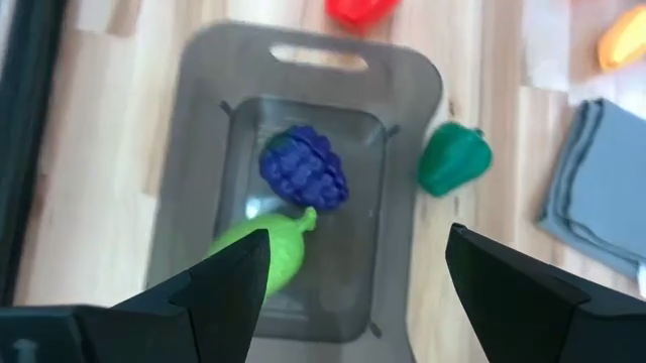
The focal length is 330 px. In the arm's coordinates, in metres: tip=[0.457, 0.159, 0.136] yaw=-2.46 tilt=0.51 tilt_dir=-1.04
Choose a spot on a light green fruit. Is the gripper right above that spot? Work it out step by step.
Light green fruit: at (287, 249)
Going straight down, the gripper lands at: (326, 239)
Offset right in the image ~ -0.027 m
Offset up in the image ~ -0.005 m
Image right, in the arm's axes = (cos(yaw), sin(yaw)) = (cos(-2.46), sin(-2.46)) = (-0.777, -0.630)
Image up, in the arm's axes = (-sin(yaw), cos(yaw)) = (0.630, -0.777)
Move = offset right * image right + offset up * image up = -0.027 * (-0.777, -0.630) + (-0.005) * (0.630, -0.777) = (0.018, 0.021) m
Goal = tip + move = (0.457, 0.159) + (0.018, 0.021) = (0.475, 0.180) m
Distance to move = sqrt(0.018**2 + 0.021**2) = 0.028 m
Lined up (within 0.02 m)? 0.028 >= 0.02, so no
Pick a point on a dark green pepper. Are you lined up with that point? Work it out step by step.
Dark green pepper: at (454, 158)
Going straight down, the gripper lands at: (326, 239)
Offset right in the image ~ 0.081 m
Offset up in the image ~ 0.052 m
Image right, in the arm's axes = (cos(yaw), sin(yaw)) = (cos(-2.46), sin(-2.46)) = (-0.777, -0.630)
Image up, in the arm's axes = (-sin(yaw), cos(yaw)) = (0.630, -0.777)
Move = offset right * image right + offset up * image up = 0.081 * (-0.777, -0.630) + 0.052 * (0.630, -0.777) = (-0.030, -0.091) m
Goal = tip + move = (0.457, 0.159) + (-0.030, -0.091) = (0.427, 0.068) m
Distance to move = sqrt((-0.030)**2 + (-0.091)**2) = 0.096 m
Lined up (within 0.02 m)? 0.096 >= 0.02, so no
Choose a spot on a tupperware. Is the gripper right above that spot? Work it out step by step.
Tupperware: at (203, 151)
Going straight down, the gripper lands at: (326, 239)
Offset right in the image ~ -0.091 m
Offset up in the image ~ 0.064 m
Image right, in the arm's axes = (cos(yaw), sin(yaw)) = (cos(-2.46), sin(-2.46)) = (-0.777, -0.630)
Image up, in the arm's axes = (-sin(yaw), cos(yaw)) = (0.630, -0.777)
Move = offset right * image right + offset up * image up = -0.091 * (-0.777, -0.630) + 0.064 * (0.630, -0.777) = (0.111, 0.008) m
Goal = tip + move = (0.457, 0.159) + (0.111, 0.008) = (0.568, 0.167) m
Distance to move = sqrt(0.111**2 + 0.008**2) = 0.111 m
Lined up (within 0.02 m)? 0.111 >= 0.02, so no
